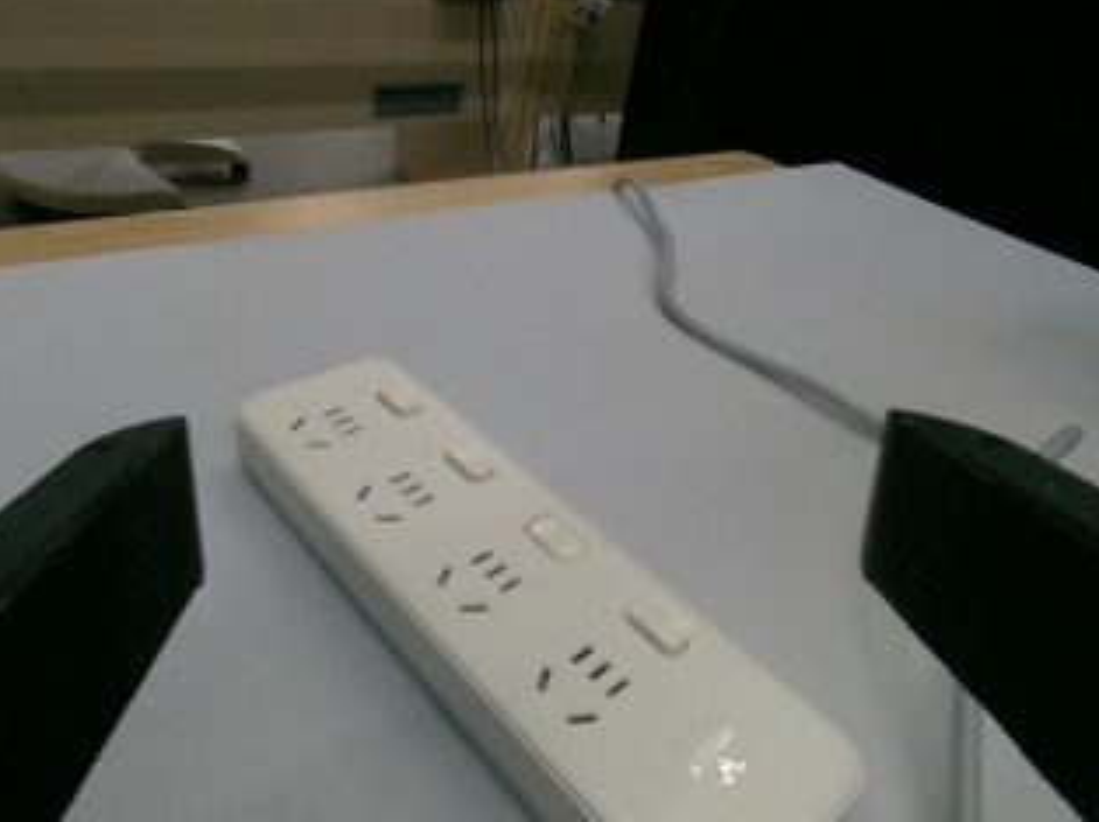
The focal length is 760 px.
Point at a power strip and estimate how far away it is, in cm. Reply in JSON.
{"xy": [635, 725], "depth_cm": 19.1}
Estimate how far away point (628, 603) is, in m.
0.22
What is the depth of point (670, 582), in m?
0.27
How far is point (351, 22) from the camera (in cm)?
148.1
